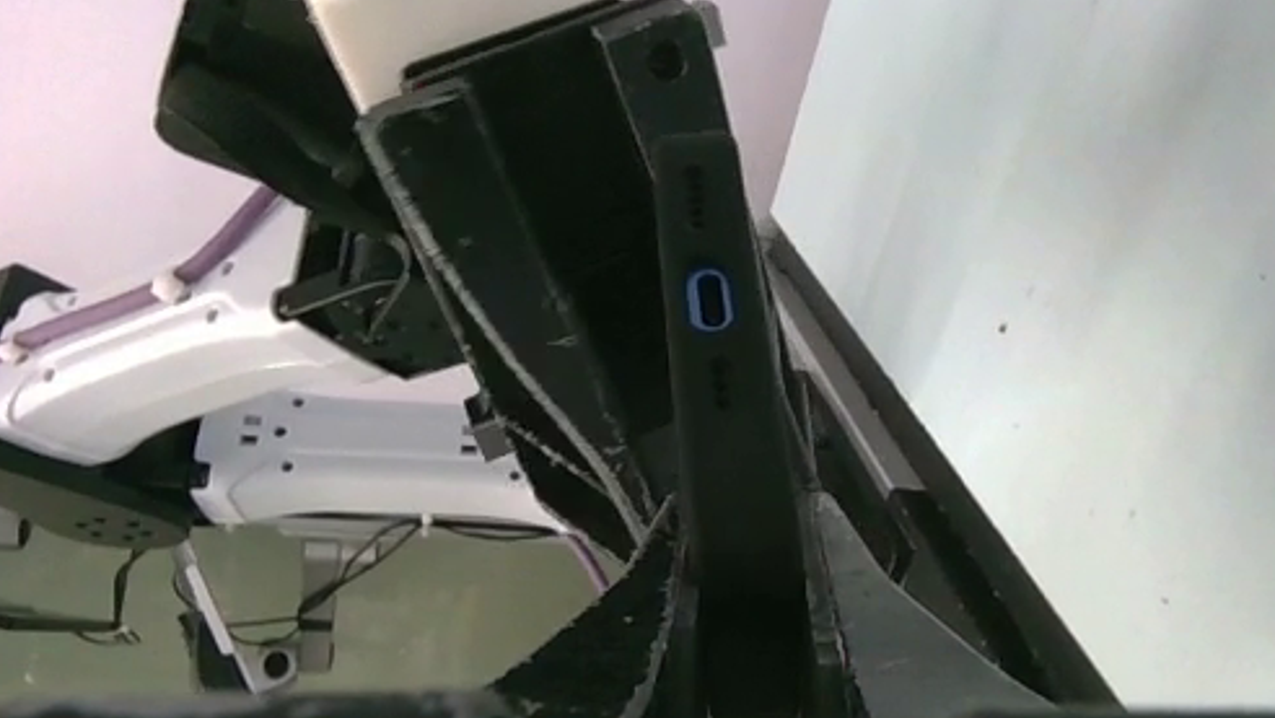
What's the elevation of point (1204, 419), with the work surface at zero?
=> 0.0 centimeters
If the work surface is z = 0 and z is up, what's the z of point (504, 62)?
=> 24.5 centimeters
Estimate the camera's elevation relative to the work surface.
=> 25.7 centimeters
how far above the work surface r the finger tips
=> 20.6 centimeters
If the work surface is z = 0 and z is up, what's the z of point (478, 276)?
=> 24.5 centimeters
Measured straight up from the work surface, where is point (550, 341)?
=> 23.0 centimeters
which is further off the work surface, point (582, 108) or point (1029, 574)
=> Point (582, 108)
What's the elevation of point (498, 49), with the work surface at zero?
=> 24.6 centimeters
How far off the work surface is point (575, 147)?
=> 23.0 centimeters
